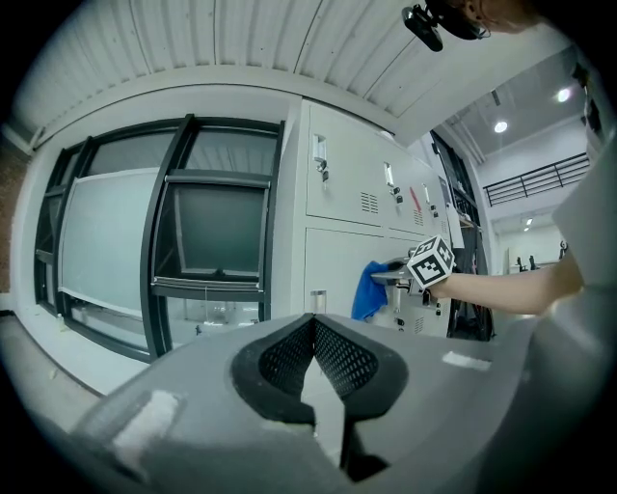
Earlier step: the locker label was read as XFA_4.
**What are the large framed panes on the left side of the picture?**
Windows with dark frames

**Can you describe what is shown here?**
A wide-angle view over a gripper shows pale lockers beside dark-framed windows, with a person's arm reaching out near a patterned marker cube and a blue cloth.

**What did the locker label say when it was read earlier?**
XFA_4

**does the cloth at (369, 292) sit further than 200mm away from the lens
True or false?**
True.

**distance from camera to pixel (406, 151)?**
569mm.

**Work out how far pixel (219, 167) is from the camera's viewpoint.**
1082mm.

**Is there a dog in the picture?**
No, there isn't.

